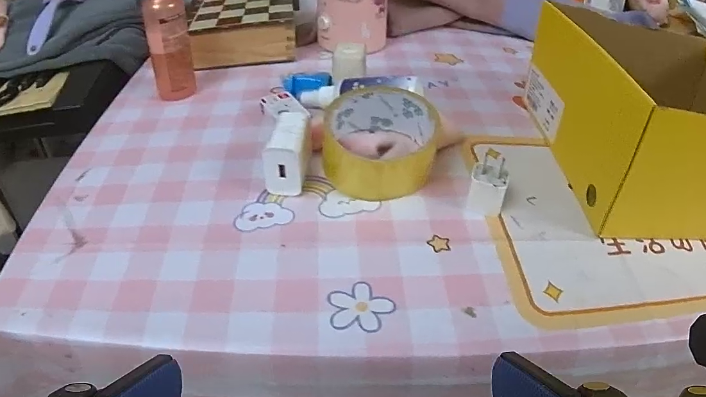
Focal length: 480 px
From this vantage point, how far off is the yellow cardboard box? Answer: ~26.4 cm
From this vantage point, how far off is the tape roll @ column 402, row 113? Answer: ~38.2 cm
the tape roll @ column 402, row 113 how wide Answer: ~8.2 cm
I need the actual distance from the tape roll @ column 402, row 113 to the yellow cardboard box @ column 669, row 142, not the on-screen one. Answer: ~21.2 cm
